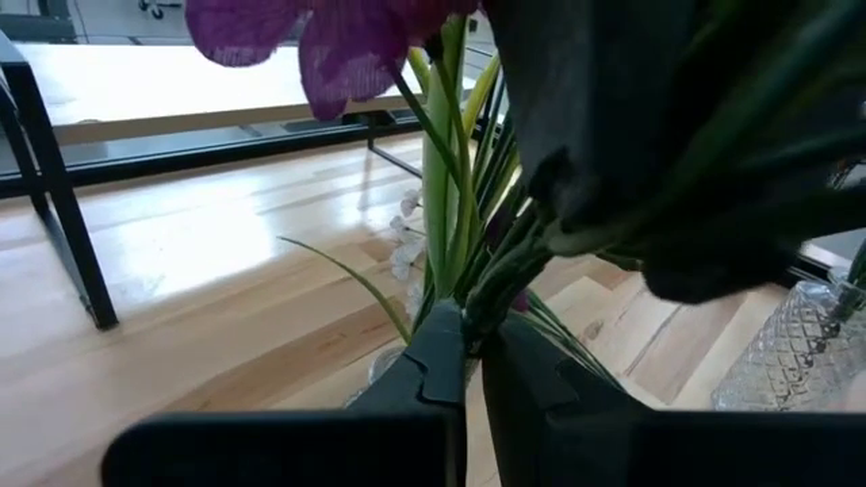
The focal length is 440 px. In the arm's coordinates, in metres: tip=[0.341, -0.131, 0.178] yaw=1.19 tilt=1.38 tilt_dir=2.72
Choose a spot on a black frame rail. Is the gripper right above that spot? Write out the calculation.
Black frame rail: pixel (25, 121)
Spot straight below the gripper: below the image
Gap right in the image: about -0.221 m
Gap up in the image: about 0.141 m
Image right, in the arm's axes = (cos(yaw), sin(yaw)) = (cos(1.19), sin(1.19)) = (0.372, 0.928)
Image up, in the arm's axes = (-sin(yaw), cos(yaw)) = (-0.928, 0.372)
Move = gap right * image right + gap up * image up = -0.221 * (0.372, 0.928) + 0.141 * (-0.928, 0.372) = (-0.213, -0.153) m
New position = tip + move = (0.341, -0.131) + (-0.213, -0.153) = (0.128, -0.284) m
Length of the move = sqrt((-0.213)^2 + (-0.153)^2) = 0.262 m
Lined up (within 0.02 m)? 0.262 >= 0.02, so no
